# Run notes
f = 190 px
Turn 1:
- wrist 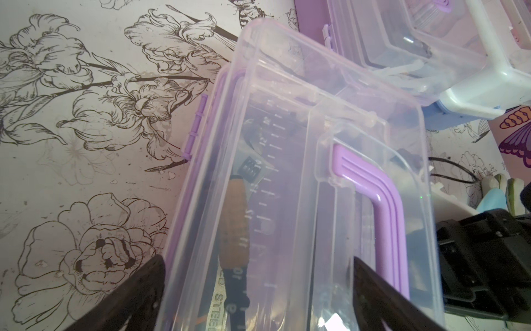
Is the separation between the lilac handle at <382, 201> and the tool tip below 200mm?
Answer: Yes
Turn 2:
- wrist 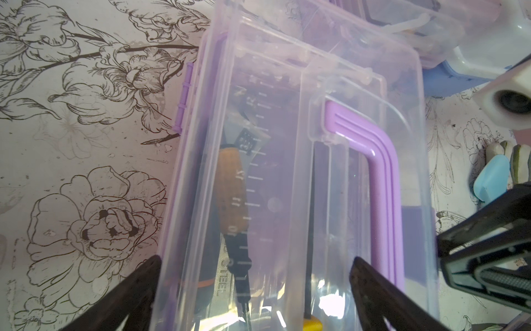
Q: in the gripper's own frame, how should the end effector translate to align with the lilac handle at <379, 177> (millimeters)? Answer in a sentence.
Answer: Go 65mm to the right and 37mm up.
